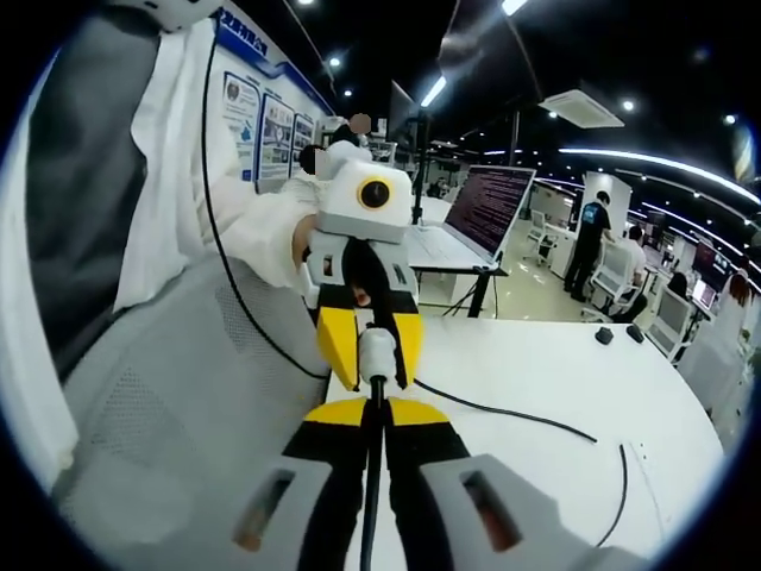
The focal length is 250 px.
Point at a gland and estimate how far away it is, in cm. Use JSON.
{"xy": [377, 347], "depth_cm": 13.2}
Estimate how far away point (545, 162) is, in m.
4.462
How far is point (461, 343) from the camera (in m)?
0.513
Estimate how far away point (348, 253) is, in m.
0.190
